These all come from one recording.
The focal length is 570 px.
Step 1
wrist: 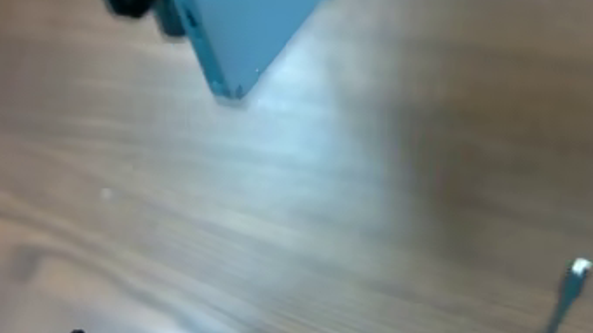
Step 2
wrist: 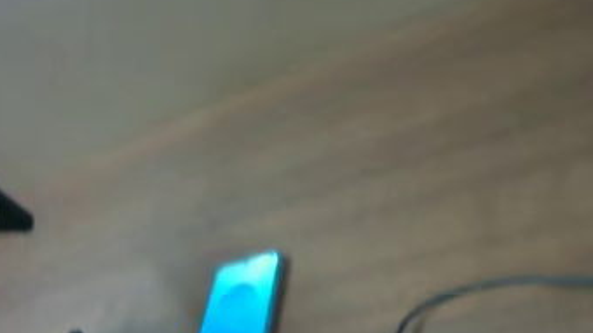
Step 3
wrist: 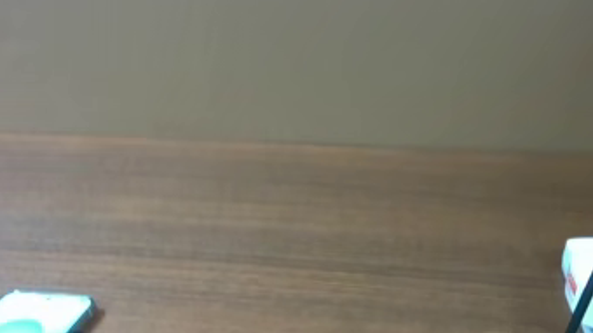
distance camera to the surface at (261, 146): 65.4 centimeters
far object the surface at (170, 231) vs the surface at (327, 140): the surface at (327, 140)
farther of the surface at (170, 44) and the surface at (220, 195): the surface at (170, 44)
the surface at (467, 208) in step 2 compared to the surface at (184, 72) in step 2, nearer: the surface at (467, 208) in step 2
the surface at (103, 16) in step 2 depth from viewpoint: 69.4 centimeters
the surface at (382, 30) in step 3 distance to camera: 58.6 centimeters
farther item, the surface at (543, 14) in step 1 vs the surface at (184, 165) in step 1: the surface at (184, 165) in step 1
